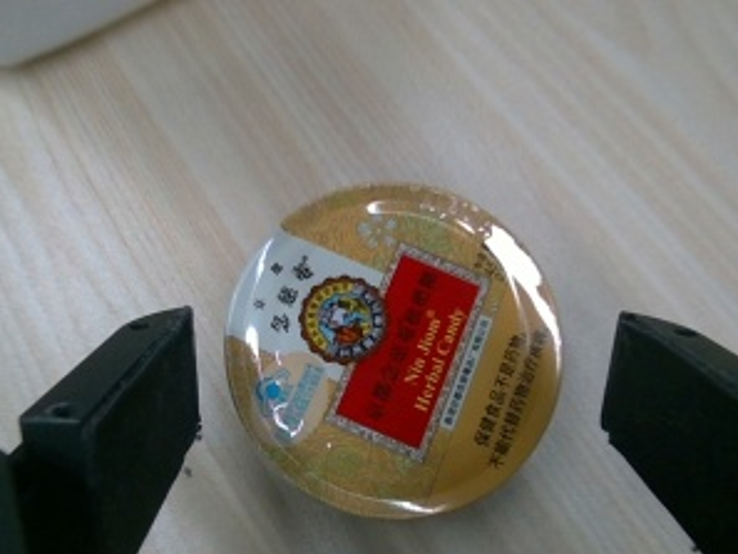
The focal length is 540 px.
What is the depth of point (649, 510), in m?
0.13
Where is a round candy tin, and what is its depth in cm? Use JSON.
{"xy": [393, 334], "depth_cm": 11.1}
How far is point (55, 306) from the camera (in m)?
0.13
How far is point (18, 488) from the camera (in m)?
0.06
